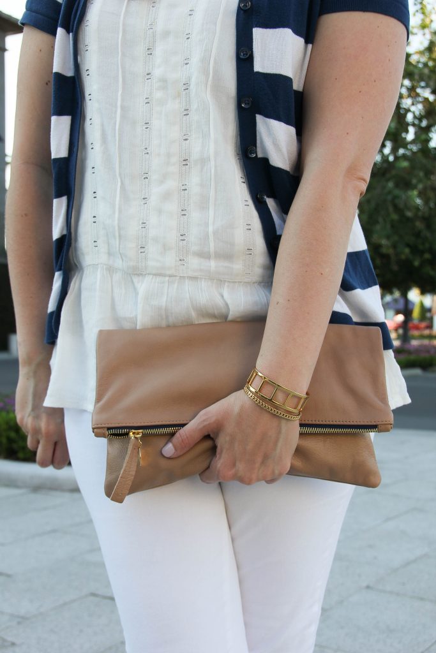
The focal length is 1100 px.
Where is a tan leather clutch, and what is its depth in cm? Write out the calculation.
Pixel: (218, 370)
Edge pixels: (94, 402), (387, 402)
Apparent size = 387 − 94 = 293 px
Real size ≈ 29.5 cm
Distance from the camera = focal length × real size / apparent size = 1100 × 29.5 / 293 = 110.8 cm
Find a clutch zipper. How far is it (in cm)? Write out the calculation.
Pixel: (175, 428)
Edge pixels: (107, 432), (378, 428)
Apparent size = √((378 − 107)² + (432 − 428)²) = 271 px
Real size ≈ 26.5 cm
Distance from the camera = focal length × real size / apparent size = 1100 × 26.5 / 271 = 107.6 cm
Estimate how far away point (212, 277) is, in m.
1.133
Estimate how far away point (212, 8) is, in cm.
115.4
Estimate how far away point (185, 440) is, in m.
1.062
